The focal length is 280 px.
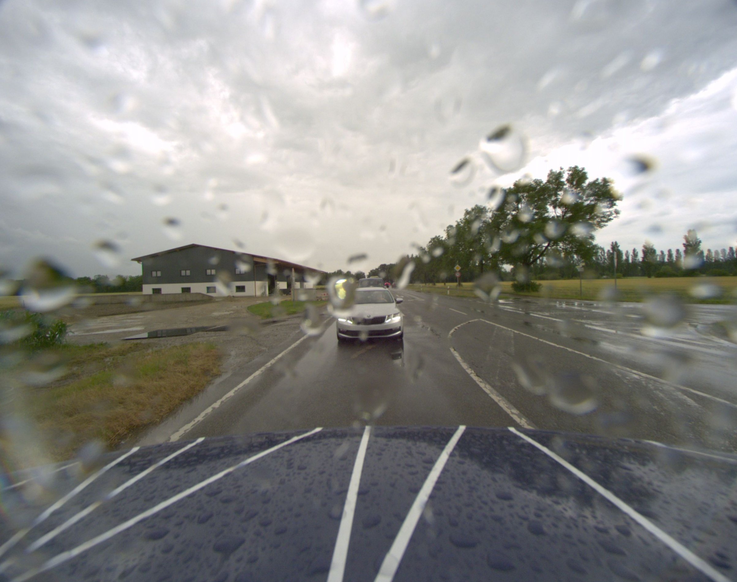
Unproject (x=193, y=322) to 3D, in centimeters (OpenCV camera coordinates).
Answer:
(-1142, 206, 1820)

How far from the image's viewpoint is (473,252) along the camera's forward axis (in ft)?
146

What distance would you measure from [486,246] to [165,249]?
5695 cm

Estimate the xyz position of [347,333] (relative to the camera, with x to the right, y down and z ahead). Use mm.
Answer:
(-504, 1039, 6816)

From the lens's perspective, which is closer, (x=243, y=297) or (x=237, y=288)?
(x=243, y=297)

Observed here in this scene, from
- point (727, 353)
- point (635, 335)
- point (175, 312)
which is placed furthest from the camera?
point (175, 312)

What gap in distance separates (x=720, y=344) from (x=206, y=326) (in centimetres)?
1962

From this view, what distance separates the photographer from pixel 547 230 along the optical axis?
26.8 meters

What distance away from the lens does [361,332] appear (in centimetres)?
694

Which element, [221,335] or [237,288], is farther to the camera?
[237,288]

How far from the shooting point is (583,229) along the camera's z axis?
2819 centimetres

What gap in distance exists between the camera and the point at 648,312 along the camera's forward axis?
13.6 m

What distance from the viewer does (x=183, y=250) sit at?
54.3 m

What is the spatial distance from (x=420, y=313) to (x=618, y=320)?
795 centimetres

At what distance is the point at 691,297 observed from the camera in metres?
20.5

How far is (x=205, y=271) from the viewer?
5459 centimetres

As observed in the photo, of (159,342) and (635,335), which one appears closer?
(635,335)

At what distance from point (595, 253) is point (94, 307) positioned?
55589mm

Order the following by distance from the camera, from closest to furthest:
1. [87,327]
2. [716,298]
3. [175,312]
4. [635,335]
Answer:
1. [635,335]
2. [87,327]
3. [716,298]
4. [175,312]

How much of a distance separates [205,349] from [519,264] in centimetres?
3255

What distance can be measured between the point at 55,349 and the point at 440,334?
13.2 meters

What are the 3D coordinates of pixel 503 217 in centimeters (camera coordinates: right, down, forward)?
(1443, -781, 2962)

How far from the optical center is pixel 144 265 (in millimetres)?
54579
